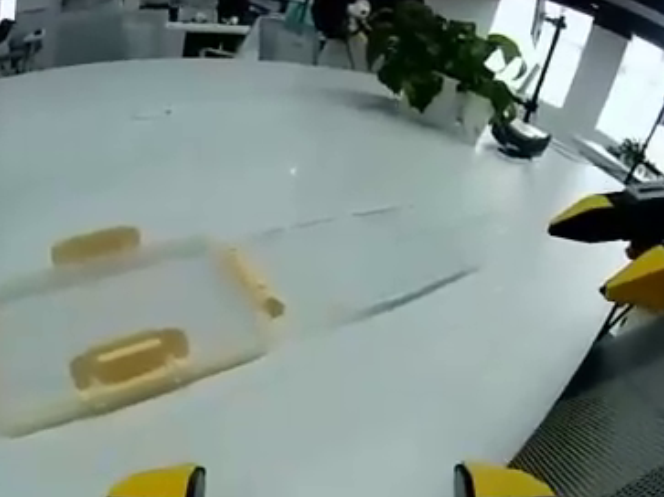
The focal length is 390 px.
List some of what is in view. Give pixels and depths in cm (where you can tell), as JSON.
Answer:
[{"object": "white table", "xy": [324, 448], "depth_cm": 17.1}, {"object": "container", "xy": [121, 337]}, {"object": "potted plant", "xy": [436, 61], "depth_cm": 74.1}]

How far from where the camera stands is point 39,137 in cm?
39.4

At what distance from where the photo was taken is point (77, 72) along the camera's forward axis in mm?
753

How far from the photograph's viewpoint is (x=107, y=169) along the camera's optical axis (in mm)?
353

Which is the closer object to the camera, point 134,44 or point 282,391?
point 282,391

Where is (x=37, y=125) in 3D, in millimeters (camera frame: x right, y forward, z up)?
(-436, 432, 196)

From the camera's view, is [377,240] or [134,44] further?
[134,44]

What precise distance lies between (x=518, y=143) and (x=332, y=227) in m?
0.803

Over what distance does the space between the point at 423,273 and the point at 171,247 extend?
205 millimetres

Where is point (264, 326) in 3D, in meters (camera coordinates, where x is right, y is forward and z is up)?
(-0.042, 0.231, -0.047)

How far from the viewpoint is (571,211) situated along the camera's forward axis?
0.211m

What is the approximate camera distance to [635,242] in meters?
0.205

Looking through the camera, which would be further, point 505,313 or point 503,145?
point 503,145

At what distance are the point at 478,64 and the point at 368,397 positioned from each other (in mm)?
790

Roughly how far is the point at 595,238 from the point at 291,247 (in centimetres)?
22.6

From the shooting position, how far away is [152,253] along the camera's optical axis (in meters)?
0.261

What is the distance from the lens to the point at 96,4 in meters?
1.537

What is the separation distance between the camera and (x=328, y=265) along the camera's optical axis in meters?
0.299
